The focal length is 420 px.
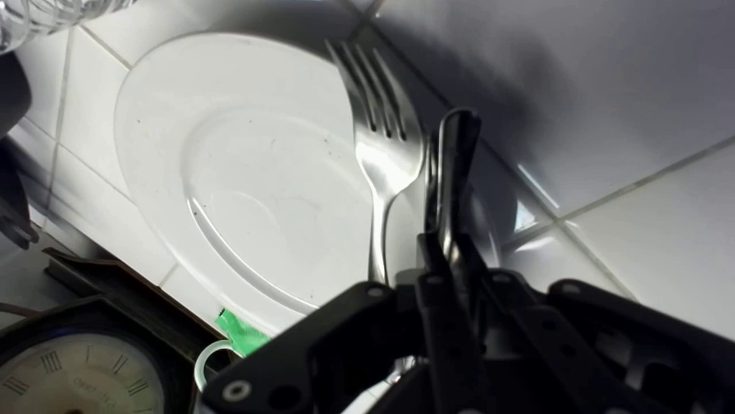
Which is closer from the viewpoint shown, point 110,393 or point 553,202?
point 553,202

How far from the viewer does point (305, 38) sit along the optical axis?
16.5 cm

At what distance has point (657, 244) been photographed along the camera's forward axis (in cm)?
16.2

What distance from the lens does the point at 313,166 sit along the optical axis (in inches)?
7.60

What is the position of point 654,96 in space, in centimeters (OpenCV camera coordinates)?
(8.8, -3.5, 13.2)

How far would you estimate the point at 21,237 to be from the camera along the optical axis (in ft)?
1.077

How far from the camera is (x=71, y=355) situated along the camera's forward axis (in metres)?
0.341

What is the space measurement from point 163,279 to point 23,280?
0.386ft

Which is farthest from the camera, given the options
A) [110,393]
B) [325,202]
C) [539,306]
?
[110,393]

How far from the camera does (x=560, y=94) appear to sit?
0.142 metres

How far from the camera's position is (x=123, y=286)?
14.84 inches

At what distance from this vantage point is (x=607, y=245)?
17.1 centimetres

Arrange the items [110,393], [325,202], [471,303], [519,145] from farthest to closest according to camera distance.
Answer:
1. [110,393]
2. [325,202]
3. [519,145]
4. [471,303]

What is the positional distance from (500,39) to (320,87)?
0.208 feet

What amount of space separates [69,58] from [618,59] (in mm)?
262

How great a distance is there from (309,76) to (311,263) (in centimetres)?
12.3

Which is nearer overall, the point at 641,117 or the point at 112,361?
the point at 641,117

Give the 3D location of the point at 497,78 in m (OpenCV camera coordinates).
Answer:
(0.044, -0.046, 0.146)

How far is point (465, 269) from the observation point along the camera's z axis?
0.469 ft

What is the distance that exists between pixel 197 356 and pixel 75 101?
24.3 centimetres

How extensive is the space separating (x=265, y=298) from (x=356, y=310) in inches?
7.32

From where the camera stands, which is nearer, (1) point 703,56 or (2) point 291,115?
(1) point 703,56

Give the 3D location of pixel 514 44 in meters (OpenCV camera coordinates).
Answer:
(0.047, -0.054, 0.137)
